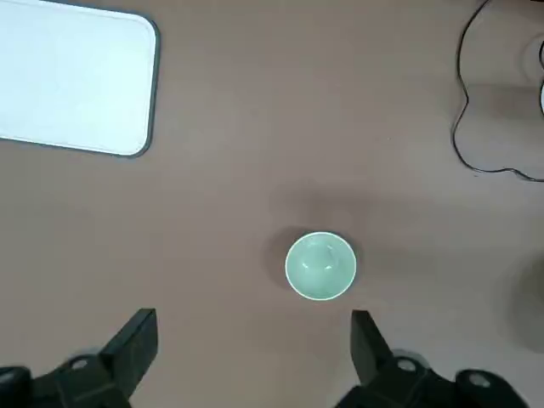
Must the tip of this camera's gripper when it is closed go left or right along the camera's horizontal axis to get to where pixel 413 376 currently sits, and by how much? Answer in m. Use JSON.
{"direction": "right", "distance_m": 0.047}

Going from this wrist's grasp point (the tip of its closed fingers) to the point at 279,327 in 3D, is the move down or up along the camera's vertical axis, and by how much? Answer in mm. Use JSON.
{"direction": "down", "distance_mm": 177}

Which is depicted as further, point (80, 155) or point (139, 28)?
point (80, 155)

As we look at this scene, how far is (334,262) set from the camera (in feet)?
1.93

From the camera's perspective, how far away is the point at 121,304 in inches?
24.87

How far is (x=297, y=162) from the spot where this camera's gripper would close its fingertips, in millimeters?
457

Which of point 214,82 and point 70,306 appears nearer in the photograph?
point 214,82

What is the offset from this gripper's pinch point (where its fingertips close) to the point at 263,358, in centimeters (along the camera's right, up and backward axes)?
(-1.2, -24.1, -48.4)

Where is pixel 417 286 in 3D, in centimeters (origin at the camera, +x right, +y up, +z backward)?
(27.0, -14.6, -61.4)

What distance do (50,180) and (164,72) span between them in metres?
0.29

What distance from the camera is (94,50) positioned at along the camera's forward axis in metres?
0.57

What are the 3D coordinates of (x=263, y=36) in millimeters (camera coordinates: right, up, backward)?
(-16, 295, -563)

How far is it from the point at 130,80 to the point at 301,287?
46.9 centimetres

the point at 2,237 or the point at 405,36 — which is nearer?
the point at 405,36

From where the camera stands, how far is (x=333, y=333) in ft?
2.07

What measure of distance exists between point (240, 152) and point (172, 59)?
19.9 cm

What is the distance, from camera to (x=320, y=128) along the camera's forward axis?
0.58 m

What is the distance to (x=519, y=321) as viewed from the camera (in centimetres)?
61.8

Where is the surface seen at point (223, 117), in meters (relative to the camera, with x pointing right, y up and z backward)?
(-0.089, 0.161, -0.582)

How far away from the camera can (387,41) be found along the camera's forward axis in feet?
1.83

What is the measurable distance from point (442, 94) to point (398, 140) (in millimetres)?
108

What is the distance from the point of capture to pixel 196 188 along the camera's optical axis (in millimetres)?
599

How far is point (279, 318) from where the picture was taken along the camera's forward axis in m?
0.63

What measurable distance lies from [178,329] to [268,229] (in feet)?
0.86

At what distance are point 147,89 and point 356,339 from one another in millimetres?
571
